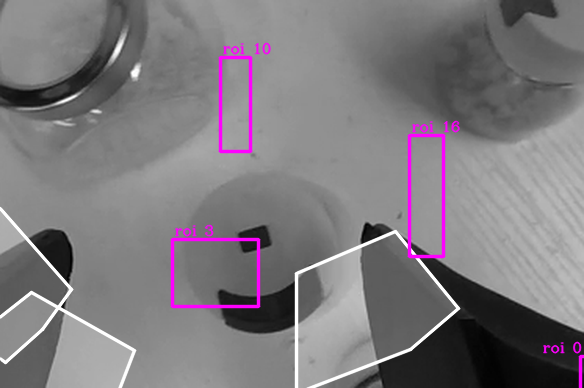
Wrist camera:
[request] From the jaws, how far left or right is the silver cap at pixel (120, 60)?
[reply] left by 33 mm
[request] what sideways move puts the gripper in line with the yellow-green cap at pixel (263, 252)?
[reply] right by 13 mm
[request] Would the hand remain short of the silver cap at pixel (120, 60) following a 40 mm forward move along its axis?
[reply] yes
